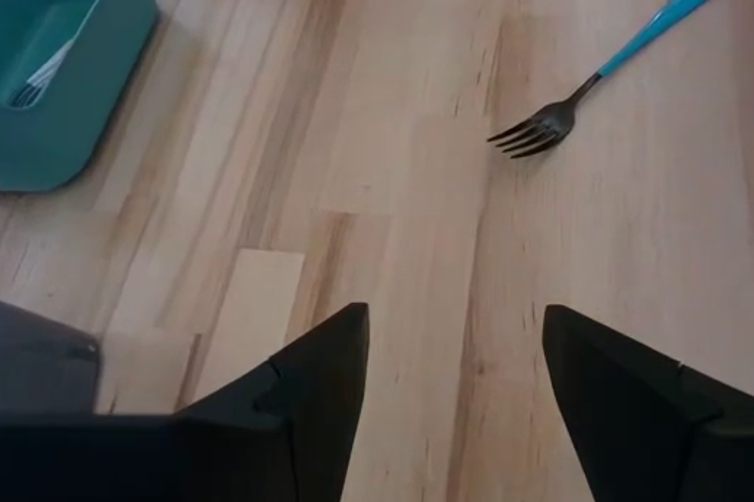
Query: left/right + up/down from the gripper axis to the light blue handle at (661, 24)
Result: You'd move 12.5 cm right and 8.5 cm up.
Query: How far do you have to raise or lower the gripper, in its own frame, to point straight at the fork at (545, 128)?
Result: It's 3.0 cm up in the gripper's frame.
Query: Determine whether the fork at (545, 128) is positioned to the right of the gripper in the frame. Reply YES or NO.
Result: YES
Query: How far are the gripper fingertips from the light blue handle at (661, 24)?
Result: I estimate 24.6 cm.
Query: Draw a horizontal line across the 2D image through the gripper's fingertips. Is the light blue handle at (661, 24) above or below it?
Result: The light blue handle at (661, 24) appears above the gripper's fingertips in the 2D image.
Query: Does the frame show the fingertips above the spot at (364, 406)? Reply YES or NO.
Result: YES.
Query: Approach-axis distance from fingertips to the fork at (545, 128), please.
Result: About 16.4 cm.
